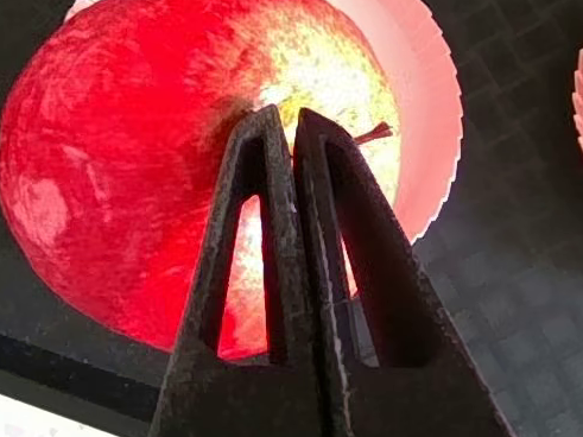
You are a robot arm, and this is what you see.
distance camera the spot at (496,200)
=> about 220 millimeters
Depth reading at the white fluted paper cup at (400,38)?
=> about 209 millimeters
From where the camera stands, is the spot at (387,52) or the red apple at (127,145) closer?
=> the red apple at (127,145)
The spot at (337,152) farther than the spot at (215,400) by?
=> about 38 millimeters
